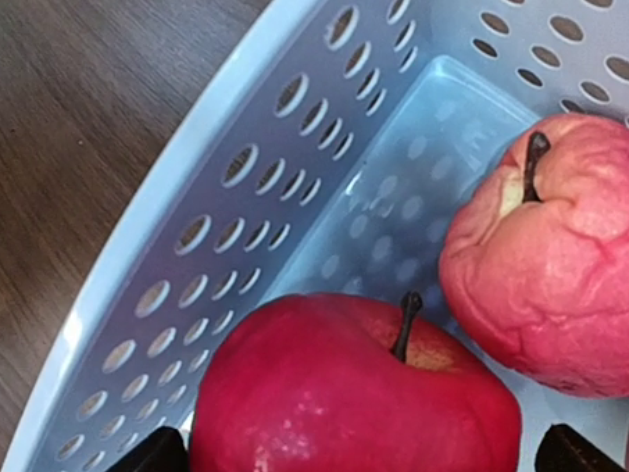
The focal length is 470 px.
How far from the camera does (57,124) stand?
171 millimetres

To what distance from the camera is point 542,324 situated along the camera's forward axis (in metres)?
0.082

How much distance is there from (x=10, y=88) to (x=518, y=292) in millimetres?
216

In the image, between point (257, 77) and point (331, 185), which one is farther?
point (331, 185)

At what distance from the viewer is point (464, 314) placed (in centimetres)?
9.5

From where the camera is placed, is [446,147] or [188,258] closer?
[188,258]

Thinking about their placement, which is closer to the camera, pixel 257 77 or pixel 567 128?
pixel 257 77

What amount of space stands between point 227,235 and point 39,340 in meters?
0.134

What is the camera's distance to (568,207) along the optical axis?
77 millimetres

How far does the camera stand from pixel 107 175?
0.165 meters

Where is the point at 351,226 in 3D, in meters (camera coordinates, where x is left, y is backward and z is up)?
(-0.011, -0.142, 0.003)

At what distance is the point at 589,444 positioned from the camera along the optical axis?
0.076 meters

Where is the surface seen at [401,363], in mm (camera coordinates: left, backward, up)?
(-16, -86, -24)

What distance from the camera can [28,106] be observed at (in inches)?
6.89

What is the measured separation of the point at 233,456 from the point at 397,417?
1.17 inches

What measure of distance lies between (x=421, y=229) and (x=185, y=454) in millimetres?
90

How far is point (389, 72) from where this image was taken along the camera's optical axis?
112 millimetres
